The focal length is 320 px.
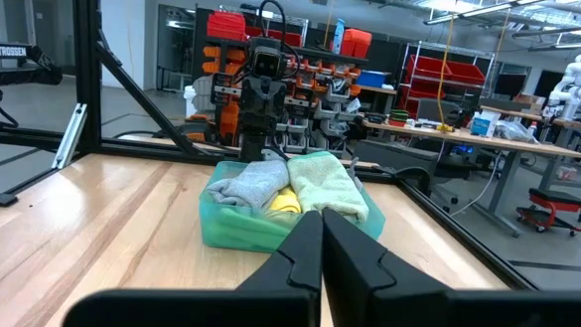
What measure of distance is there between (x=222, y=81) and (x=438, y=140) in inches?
96.53

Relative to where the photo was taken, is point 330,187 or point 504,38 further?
point 504,38

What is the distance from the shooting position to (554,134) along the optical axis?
3.18 metres

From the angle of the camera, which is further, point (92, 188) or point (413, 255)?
point (92, 188)

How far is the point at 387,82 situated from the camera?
5.00m

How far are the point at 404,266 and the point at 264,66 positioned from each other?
566 mm

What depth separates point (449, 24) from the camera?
534.9cm

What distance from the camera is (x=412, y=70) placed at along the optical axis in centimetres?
475.4

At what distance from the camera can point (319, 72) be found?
7.870 feet

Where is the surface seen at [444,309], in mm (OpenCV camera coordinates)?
(17, 16, 36)

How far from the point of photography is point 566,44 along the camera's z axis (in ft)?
15.83

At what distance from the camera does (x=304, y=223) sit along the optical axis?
0.09 metres

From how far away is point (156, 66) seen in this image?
5499mm

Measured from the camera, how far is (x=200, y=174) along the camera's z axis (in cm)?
68.6

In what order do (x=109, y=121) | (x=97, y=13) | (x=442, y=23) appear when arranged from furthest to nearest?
(x=442, y=23) → (x=109, y=121) → (x=97, y=13)

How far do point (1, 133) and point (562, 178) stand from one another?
14.051ft

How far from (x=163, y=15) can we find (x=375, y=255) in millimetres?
6145

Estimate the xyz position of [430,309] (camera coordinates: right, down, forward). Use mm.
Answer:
(17, 18, 39)

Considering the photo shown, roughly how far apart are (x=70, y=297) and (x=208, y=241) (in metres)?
0.16

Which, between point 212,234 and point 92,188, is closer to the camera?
point 212,234

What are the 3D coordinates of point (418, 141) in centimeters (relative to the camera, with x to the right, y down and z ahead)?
(106.1, -18.1, 267.8)

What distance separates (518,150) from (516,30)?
146.20 inches

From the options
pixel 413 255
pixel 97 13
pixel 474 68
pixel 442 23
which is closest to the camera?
pixel 413 255
